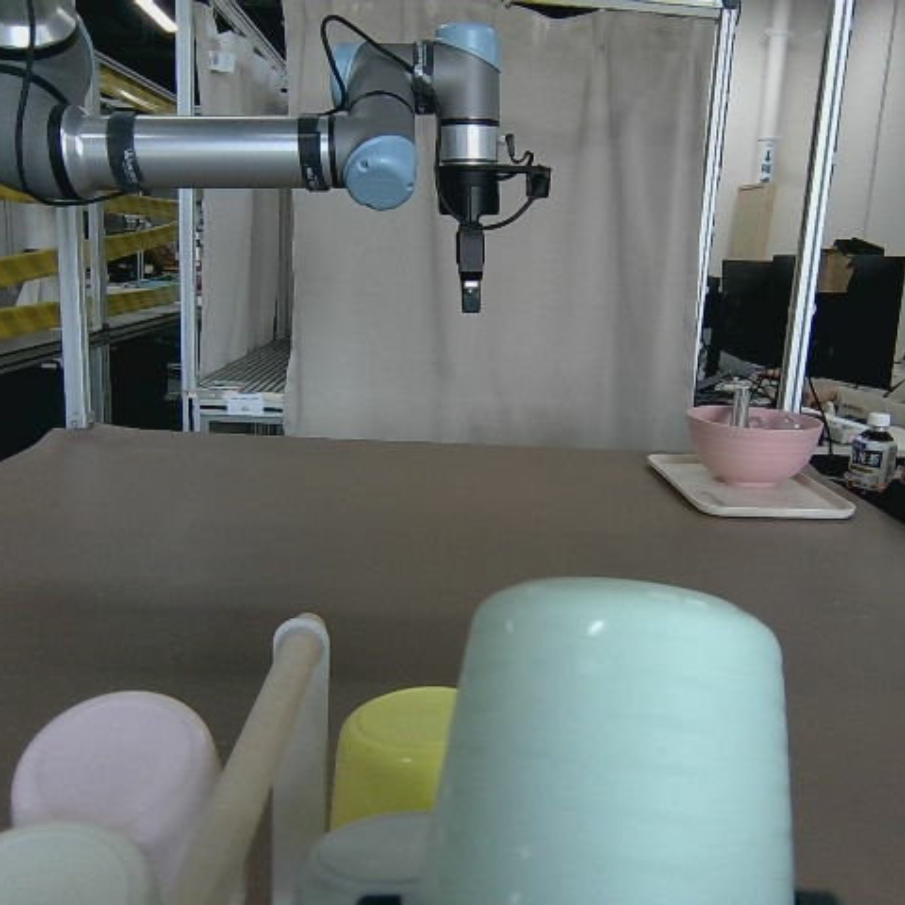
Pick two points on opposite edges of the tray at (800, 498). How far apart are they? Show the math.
Real size ≈ 25.5 cm
Edges: (665, 478), (852, 510)
Size in the image = √((852 - 665)² + (510 - 478)²) = 190 px
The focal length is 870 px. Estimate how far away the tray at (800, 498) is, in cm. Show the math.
Depth = focal length · real size / size in the image = 870 · 25.5 / 190 = 116.8 cm
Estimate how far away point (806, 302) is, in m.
1.429
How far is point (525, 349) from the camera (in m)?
2.013
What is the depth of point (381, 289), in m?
1.986
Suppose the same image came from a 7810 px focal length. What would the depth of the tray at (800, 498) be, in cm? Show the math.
Depth = focal length · real size / size in the image = 7810 · 25.5 / 190 = 1048.2 cm
